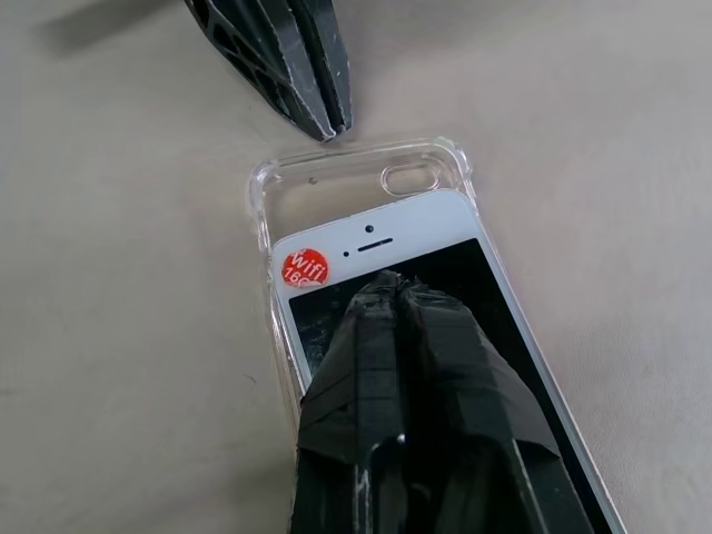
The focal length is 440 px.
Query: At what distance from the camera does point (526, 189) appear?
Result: about 125 mm
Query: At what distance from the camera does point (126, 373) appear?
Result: about 102 mm
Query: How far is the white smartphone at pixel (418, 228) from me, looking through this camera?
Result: about 112 mm
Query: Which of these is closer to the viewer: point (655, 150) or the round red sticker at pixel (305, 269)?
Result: the round red sticker at pixel (305, 269)
